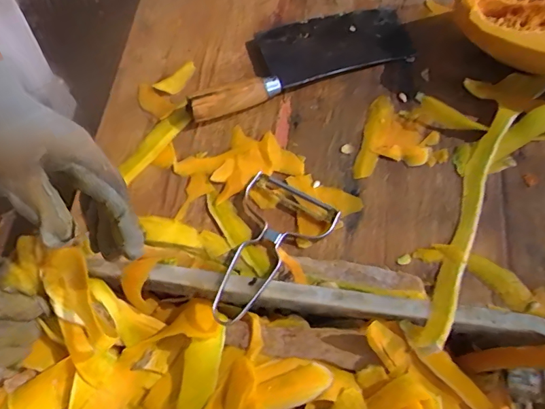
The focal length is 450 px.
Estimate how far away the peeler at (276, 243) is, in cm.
42.5
